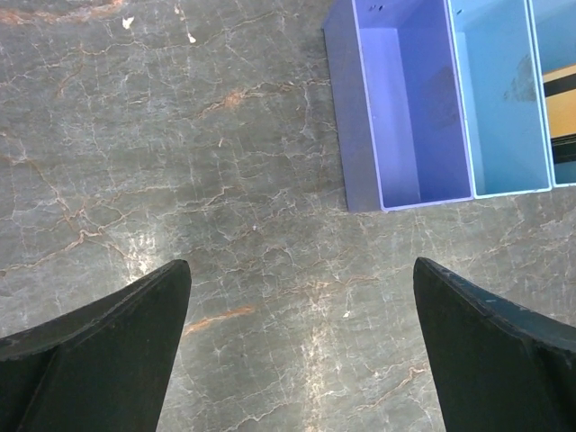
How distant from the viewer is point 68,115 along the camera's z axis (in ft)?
0.94

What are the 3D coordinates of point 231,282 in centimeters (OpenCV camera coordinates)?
(-4.4, 5.2, 30.7)

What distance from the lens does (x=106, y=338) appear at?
8.8 centimetres

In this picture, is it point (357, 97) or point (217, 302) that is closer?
point (357, 97)

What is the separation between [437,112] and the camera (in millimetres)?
303

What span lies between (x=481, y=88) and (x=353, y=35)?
0.507ft

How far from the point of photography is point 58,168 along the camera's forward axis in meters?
0.28

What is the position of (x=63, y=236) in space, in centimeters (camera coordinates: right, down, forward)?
(-16.0, 1.4, 28.3)

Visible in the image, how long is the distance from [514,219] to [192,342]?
317 millimetres

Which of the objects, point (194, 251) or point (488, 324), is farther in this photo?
point (194, 251)

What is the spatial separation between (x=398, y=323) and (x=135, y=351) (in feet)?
0.91

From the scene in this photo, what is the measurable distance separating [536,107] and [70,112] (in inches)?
13.93

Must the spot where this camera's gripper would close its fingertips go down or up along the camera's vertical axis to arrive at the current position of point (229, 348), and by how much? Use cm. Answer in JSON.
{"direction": "down", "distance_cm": 8.4}

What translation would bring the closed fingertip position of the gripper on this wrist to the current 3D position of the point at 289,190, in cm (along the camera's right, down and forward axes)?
(-0.3, -4.0, 17.2)

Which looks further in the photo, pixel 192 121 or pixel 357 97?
pixel 192 121

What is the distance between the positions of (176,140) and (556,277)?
0.38 m

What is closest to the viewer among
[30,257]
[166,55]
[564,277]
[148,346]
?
[148,346]

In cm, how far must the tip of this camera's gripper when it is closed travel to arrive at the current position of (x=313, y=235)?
17.6

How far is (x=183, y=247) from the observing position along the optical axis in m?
0.30

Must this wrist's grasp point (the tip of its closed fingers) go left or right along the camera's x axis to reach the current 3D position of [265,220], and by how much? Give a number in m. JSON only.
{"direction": "left", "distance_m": 0.022}

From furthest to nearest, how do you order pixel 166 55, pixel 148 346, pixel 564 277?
pixel 564 277 > pixel 166 55 > pixel 148 346

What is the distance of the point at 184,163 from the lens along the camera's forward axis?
30.4 centimetres

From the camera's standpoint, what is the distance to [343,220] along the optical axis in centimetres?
33.0

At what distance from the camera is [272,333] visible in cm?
31.2

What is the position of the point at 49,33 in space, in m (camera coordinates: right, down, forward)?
(-0.173, -0.132, 0.288)

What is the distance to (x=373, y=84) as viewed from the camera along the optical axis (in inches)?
13.30

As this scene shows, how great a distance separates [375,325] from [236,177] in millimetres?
172
